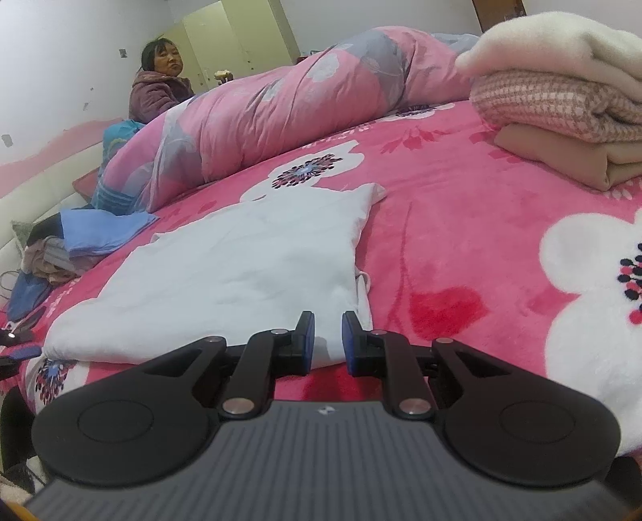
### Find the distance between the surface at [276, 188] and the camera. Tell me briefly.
535 millimeters.

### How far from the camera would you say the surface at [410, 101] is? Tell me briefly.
Depth: 753 millimeters.

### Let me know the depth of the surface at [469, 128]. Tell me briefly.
About 483 millimeters from the camera.

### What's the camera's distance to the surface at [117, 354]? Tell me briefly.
Its depth is about 193 millimeters.

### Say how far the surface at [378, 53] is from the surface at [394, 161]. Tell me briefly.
Approximately 446 millimeters.

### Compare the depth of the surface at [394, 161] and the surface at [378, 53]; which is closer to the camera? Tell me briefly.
Pretty sure it's the surface at [394, 161].

